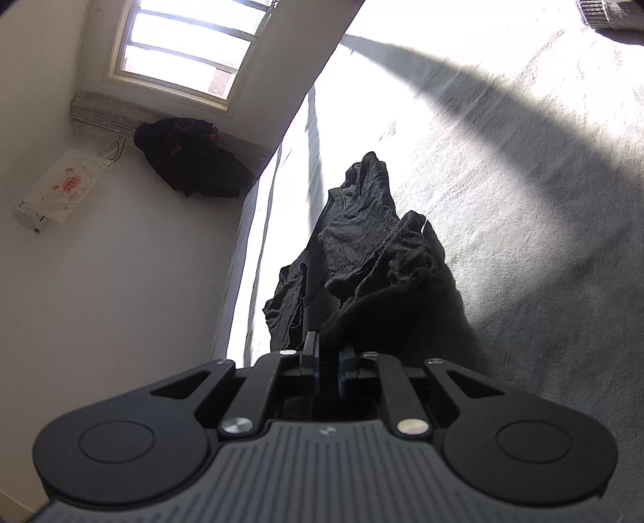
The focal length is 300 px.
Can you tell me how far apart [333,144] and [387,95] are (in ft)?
0.63

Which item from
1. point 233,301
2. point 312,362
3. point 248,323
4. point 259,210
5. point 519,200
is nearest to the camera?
point 312,362

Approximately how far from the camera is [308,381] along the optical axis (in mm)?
92

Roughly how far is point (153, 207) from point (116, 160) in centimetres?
68.4

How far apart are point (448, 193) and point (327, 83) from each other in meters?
0.90

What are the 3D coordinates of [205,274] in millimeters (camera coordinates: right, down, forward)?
(-874, 53, 2067)

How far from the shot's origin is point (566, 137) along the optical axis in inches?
4.84

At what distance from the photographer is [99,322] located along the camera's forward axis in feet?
4.78

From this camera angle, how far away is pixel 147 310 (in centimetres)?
169.5

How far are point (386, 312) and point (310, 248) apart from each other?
331mm

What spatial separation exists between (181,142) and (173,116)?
43.0 cm

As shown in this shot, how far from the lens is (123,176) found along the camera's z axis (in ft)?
6.90

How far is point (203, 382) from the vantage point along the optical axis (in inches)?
2.94

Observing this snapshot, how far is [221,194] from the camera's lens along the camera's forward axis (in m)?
2.37

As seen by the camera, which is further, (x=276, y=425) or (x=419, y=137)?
(x=419, y=137)

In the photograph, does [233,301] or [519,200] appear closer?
[519,200]

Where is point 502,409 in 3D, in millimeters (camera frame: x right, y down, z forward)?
(43, 35, 57)

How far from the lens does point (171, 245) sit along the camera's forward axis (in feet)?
6.74

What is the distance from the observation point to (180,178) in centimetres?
226.4

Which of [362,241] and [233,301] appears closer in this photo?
[362,241]

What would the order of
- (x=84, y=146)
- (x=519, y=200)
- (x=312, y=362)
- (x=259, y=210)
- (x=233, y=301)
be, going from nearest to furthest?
(x=312, y=362) < (x=519, y=200) < (x=233, y=301) < (x=259, y=210) < (x=84, y=146)

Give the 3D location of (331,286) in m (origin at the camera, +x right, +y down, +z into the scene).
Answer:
(0.006, 0.021, 0.329)

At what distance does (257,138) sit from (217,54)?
89.7cm
